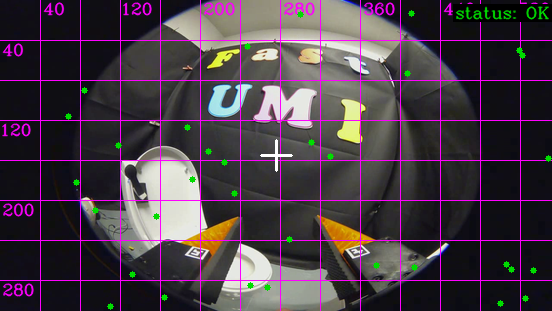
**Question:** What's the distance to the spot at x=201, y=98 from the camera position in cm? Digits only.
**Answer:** 94.9

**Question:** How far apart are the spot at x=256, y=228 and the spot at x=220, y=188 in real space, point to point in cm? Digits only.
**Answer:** 36.0

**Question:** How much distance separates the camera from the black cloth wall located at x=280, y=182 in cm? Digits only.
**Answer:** 76.9

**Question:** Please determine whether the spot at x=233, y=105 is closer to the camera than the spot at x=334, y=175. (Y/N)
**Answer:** N

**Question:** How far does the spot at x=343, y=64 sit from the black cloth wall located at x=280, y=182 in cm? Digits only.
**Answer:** 123.9

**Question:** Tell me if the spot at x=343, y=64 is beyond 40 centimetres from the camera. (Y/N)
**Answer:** Y

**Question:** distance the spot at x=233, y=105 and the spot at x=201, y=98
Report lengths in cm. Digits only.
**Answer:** 38.8

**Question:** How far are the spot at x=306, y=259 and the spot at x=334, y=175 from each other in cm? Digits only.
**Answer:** 65.0

